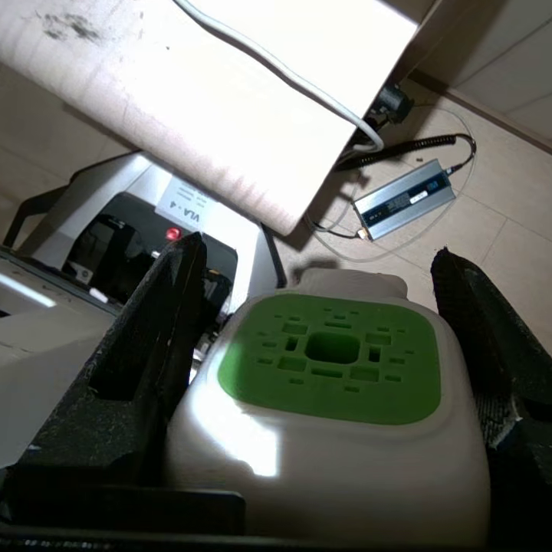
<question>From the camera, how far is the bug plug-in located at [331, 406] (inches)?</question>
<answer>3.3 in</answer>
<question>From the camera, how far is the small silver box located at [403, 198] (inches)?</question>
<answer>43.9 in</answer>
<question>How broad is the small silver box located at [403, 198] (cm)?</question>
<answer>9.9 cm</answer>
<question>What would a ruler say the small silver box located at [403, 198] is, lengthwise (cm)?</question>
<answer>21.3 cm</answer>
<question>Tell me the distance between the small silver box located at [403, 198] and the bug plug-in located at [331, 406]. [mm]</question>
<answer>1088 mm</answer>
